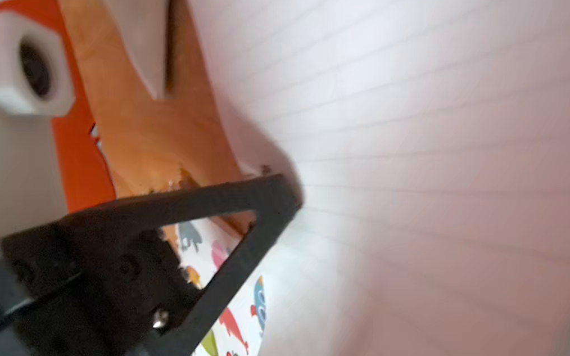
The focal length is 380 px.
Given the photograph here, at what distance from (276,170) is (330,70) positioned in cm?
5.3

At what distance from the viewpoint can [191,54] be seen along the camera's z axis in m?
0.19

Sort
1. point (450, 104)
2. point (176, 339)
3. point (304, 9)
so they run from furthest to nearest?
point (176, 339), point (304, 9), point (450, 104)

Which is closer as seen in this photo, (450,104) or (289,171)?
(450,104)

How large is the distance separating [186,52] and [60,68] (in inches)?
2.27

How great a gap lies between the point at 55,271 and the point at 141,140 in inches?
9.57

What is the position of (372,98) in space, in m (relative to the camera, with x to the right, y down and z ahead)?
(0.021, -0.017, 0.093)

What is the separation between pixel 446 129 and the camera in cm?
7.7

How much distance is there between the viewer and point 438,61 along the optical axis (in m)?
0.08

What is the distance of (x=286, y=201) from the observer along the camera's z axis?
0.14 meters

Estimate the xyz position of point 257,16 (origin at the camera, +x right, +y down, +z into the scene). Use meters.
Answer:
(-0.009, -0.047, 0.129)

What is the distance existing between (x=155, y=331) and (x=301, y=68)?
97 mm

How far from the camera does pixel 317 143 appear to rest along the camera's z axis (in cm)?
11.9

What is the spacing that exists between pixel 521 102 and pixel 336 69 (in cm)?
4.8

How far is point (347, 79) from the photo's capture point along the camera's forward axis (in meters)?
0.10

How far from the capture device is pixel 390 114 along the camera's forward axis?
8.9cm

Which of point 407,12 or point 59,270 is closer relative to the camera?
point 407,12

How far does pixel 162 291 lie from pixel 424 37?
11.6 cm

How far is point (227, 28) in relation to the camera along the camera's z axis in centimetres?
15.1

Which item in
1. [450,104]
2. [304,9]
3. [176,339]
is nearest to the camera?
[450,104]

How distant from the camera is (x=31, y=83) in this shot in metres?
0.15

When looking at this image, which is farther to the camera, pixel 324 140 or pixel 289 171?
pixel 289 171

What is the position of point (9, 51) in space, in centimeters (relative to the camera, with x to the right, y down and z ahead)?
(-10.0, -4.2, 14.6)
